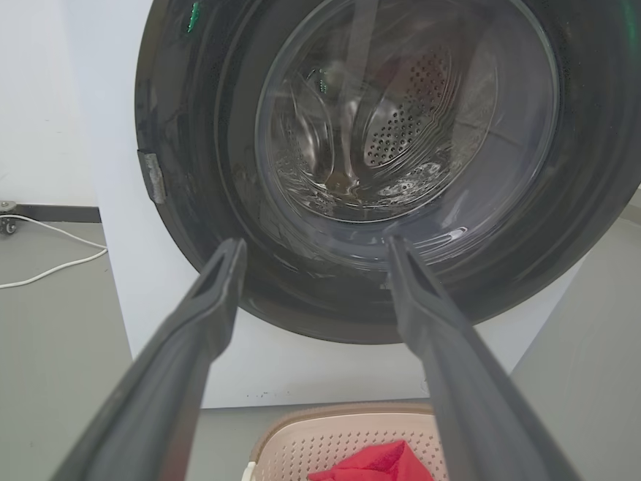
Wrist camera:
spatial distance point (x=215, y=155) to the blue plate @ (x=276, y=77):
Blue plate not found
